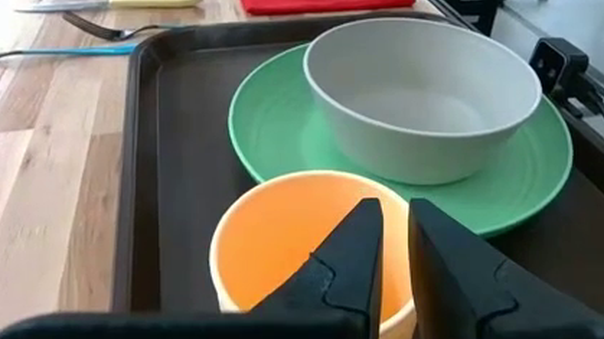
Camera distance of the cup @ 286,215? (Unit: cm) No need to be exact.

I'd estimate 22 cm.

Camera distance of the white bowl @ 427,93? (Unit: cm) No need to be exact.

I'd estimate 42 cm.

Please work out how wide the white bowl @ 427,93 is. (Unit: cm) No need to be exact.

Around 15 cm across.

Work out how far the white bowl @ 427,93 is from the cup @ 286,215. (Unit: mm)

That's roughly 241 mm.

